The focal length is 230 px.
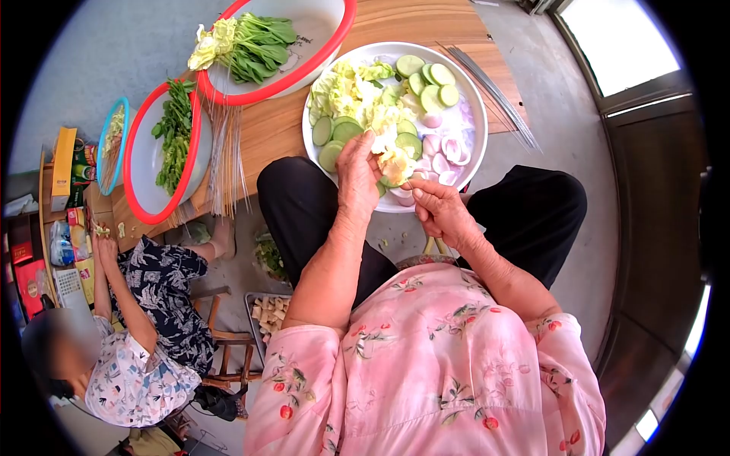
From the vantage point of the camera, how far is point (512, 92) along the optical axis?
1.201ft

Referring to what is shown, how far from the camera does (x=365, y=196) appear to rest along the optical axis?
0.324 meters

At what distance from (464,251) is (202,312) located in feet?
3.887

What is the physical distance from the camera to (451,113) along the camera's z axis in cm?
39.7

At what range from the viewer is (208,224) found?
841mm

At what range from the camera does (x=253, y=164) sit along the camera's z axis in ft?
1.566

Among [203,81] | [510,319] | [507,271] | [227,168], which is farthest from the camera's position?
[227,168]

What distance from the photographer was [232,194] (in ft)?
1.609

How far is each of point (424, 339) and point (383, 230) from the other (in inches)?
21.59

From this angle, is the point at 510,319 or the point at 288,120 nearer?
the point at 510,319

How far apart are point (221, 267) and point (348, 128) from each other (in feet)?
2.787

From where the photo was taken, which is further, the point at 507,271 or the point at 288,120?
the point at 288,120

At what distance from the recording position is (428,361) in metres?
0.210

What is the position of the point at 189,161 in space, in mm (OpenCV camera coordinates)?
(-356, -136, 376)

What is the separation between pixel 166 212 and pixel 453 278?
1.953ft

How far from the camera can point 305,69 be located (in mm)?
317

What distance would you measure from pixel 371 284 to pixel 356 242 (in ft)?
0.292

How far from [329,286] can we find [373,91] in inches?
14.39

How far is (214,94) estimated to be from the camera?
34.2 centimetres

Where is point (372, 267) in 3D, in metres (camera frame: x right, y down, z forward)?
(0.021, 0.068, 0.385)

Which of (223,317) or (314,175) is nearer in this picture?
(314,175)

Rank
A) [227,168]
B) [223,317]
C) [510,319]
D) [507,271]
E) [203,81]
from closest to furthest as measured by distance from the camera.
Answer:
[510,319] < [507,271] < [203,81] < [227,168] < [223,317]

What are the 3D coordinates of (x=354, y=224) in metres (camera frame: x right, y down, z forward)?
(-0.008, -0.004, 0.317)
